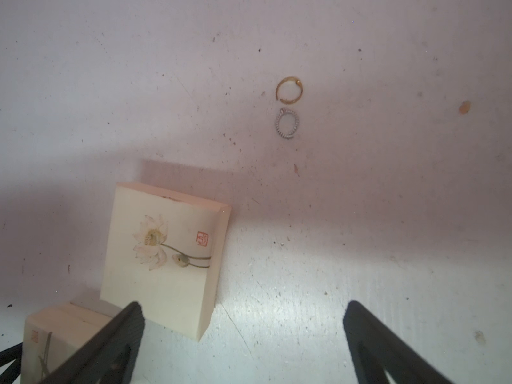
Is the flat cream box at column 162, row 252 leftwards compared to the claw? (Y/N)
Y
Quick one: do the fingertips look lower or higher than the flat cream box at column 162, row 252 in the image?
lower
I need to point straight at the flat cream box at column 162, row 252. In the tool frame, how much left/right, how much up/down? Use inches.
left 2.4 in, down 0.9 in
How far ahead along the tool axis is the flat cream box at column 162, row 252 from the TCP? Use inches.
2.4 in
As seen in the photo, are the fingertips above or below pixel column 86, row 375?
above
